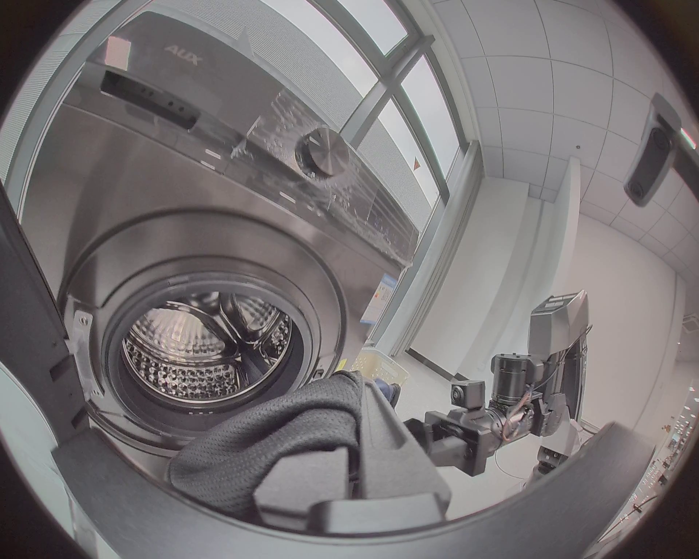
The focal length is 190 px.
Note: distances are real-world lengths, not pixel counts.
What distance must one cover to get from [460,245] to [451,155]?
44.49 inches

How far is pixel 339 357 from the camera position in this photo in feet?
1.23

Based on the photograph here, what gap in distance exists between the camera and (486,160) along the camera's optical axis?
1.90 m

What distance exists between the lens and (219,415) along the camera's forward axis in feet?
0.90

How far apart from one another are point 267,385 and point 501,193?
122.38 inches

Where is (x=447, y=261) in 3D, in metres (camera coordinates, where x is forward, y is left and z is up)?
(2.101, -1.184, 0.214)

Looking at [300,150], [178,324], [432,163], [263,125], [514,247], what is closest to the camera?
[263,125]

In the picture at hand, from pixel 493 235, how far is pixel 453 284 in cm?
82.3

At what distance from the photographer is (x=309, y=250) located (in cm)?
23.9

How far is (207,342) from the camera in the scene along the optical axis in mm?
449

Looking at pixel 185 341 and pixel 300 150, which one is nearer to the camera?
pixel 300 150

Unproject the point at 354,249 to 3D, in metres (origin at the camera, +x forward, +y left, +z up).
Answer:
(0.284, -0.007, 0.044)

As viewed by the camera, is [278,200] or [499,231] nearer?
[278,200]

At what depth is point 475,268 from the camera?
207.1cm

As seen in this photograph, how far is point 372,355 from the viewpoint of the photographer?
3.199ft

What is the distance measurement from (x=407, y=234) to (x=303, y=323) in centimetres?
25.7

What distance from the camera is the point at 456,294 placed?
2.15 metres
